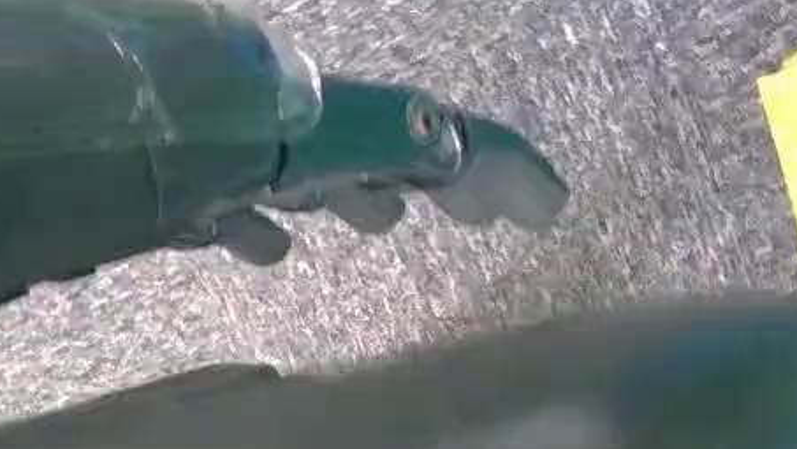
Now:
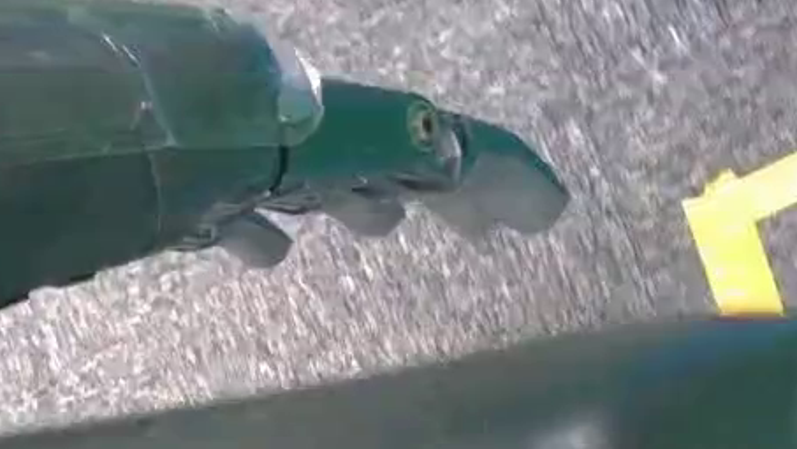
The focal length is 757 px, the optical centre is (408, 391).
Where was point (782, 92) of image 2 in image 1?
out of view
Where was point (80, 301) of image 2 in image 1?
hidden
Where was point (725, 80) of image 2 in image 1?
out of view
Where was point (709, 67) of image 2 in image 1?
out of view
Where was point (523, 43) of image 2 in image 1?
out of view
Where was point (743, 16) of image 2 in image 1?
out of view
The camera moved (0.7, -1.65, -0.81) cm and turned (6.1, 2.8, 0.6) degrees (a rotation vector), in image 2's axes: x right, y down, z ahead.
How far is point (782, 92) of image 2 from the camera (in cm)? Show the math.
Same point in image 1: out of view, so can't triangulate
Depth ≈ 40.9 cm
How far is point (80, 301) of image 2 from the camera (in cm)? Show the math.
Same point in image 1: hidden, so can't triangulate
Depth ≈ 55.5 cm
